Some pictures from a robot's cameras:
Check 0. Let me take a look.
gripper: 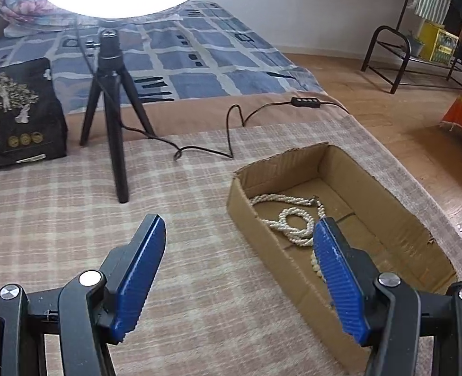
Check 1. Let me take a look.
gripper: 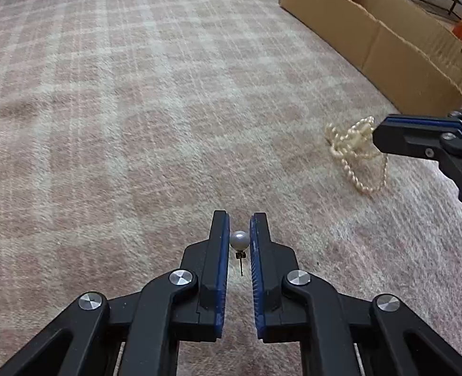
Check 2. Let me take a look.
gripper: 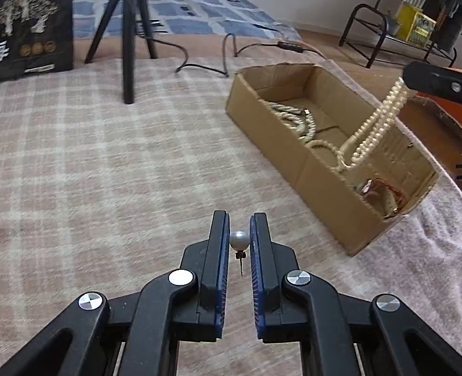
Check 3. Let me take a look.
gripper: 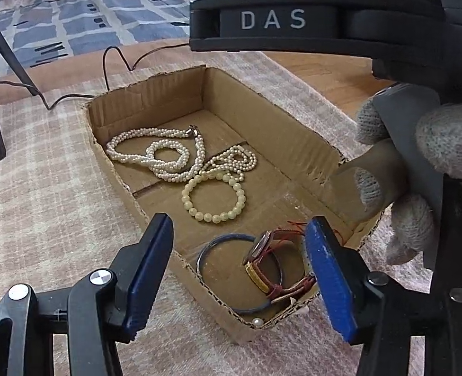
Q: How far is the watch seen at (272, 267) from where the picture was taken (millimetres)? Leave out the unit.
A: 237
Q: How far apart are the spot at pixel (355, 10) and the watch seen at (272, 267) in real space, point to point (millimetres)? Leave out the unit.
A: 209
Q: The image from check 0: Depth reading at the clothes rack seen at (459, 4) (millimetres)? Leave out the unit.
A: 1300
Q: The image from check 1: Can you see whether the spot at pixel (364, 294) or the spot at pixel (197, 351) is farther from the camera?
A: spot at pixel (364, 294)
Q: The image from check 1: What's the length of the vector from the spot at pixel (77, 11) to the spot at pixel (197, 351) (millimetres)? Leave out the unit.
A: 324
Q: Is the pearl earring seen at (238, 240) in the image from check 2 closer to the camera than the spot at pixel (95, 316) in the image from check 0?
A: no
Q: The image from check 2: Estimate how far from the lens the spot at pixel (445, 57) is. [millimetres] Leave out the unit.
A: 2114
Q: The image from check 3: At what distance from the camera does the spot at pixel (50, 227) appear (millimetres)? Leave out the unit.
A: 230
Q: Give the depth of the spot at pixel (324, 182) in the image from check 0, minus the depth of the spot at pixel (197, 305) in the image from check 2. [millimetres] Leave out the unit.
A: 341
